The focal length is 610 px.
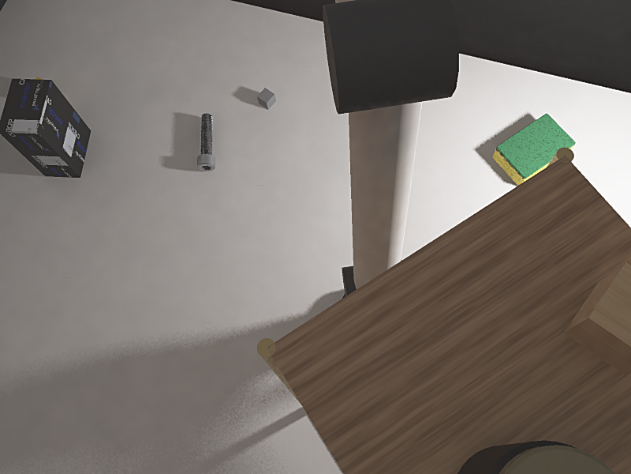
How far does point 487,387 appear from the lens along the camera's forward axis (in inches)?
16.49

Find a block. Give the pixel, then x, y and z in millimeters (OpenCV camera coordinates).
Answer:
(266, 98), at (-85, -244, 1076)

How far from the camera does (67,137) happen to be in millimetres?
1011

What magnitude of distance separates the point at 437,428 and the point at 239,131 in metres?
0.772

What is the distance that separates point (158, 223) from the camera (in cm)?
102.8

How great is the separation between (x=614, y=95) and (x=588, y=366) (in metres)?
0.802

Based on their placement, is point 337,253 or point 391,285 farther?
point 337,253

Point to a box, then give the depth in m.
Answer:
[45,128], 0.940 m

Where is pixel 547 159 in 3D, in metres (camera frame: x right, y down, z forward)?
(0.377, -0.126, 0.991)

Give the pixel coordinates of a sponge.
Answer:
(532,148)

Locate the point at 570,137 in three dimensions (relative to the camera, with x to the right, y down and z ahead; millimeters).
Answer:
(419, -162, 1002)

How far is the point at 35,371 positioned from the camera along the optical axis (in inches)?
37.46

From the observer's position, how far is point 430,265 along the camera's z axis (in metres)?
0.451

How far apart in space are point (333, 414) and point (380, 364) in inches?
1.86

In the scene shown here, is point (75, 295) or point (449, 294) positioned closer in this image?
point (449, 294)

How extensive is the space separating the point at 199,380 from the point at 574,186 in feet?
2.138

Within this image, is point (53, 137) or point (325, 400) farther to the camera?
point (53, 137)

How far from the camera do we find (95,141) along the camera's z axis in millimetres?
1090

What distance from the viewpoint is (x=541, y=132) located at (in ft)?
3.309

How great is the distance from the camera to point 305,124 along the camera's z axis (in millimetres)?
1079

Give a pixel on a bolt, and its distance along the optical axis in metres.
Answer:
(206, 153), 1.043 metres
